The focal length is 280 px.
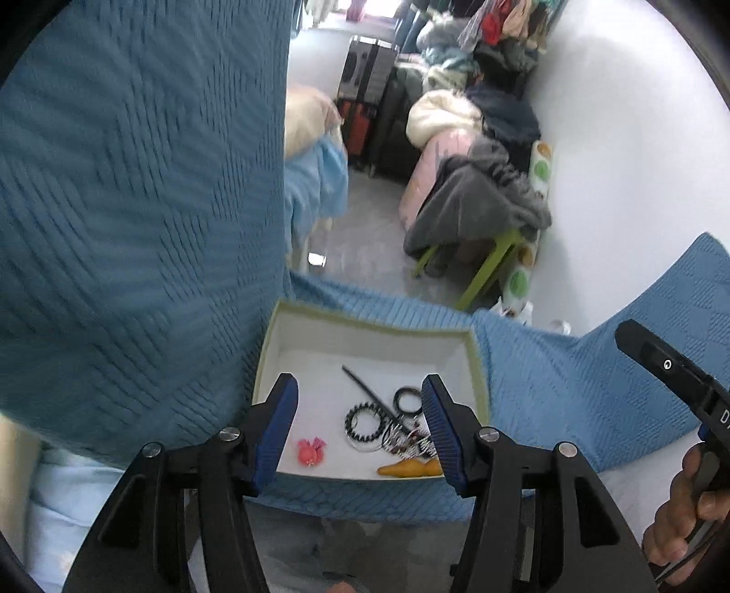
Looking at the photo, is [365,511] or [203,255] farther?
[365,511]

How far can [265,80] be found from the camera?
0.595 ft

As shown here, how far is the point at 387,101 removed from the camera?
124.1 cm

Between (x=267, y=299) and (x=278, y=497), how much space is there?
241mm

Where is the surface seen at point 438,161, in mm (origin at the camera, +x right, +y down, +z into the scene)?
(333, -603, 1029)

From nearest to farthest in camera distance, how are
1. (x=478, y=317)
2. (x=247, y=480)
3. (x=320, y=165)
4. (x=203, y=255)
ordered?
1. (x=247, y=480)
2. (x=203, y=255)
3. (x=478, y=317)
4. (x=320, y=165)

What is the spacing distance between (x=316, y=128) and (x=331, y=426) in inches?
19.94

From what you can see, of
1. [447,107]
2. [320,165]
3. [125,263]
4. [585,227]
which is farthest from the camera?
[447,107]

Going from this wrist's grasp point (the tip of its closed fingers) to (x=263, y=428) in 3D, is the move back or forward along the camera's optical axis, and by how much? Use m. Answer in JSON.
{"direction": "back", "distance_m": 0.050}

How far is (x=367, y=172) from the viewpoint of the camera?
163.7 cm

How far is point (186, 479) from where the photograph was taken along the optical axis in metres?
0.060

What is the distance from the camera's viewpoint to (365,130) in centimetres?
143.5

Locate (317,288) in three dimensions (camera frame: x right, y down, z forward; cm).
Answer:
(-6.7, -2.8, 45.4)

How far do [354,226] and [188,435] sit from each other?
4.013 feet

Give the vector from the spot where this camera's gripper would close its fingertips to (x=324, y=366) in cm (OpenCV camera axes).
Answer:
(-4.8, 4.9, 25.1)

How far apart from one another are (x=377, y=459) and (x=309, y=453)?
3.40 inches

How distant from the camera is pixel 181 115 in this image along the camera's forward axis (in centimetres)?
10.9

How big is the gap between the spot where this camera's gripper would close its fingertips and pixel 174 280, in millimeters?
124

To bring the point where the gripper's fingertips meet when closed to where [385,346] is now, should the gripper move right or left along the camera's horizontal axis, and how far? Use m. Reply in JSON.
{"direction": "right", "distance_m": 0.035}

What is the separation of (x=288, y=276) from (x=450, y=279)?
0.924 meters

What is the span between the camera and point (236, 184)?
20.9cm

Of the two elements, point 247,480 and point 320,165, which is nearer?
point 247,480

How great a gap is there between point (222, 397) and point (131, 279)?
14.5 centimetres

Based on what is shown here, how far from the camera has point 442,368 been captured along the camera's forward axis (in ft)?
1.279

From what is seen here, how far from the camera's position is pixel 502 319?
1.745 ft

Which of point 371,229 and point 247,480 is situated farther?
point 371,229

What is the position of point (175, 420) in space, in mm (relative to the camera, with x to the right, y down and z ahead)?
(-117, 73, 142)
